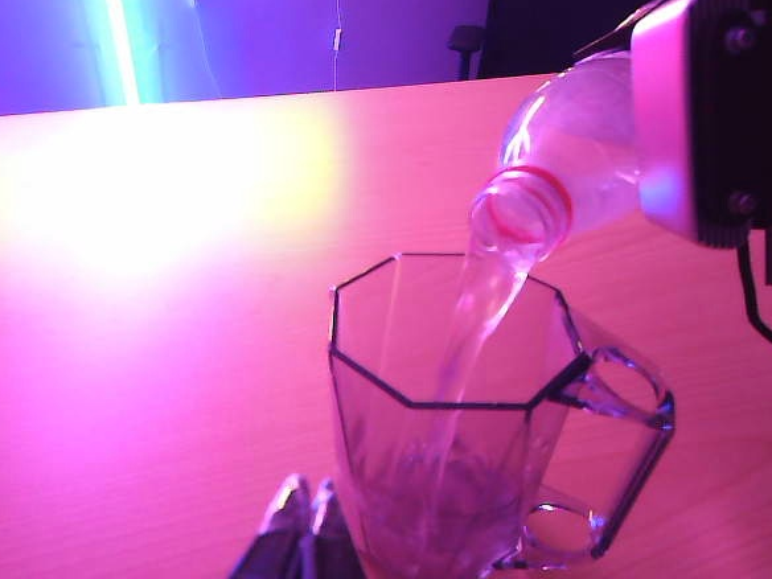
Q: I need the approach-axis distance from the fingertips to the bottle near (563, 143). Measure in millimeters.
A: 143 mm more.
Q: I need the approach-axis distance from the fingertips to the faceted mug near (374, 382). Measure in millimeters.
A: 62 mm more.
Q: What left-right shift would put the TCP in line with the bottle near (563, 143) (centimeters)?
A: 7.6 cm right.
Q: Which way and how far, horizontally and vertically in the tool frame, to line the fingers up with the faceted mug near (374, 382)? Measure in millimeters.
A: It's 10 mm right and 28 mm down.
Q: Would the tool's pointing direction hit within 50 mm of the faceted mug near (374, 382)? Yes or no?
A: yes
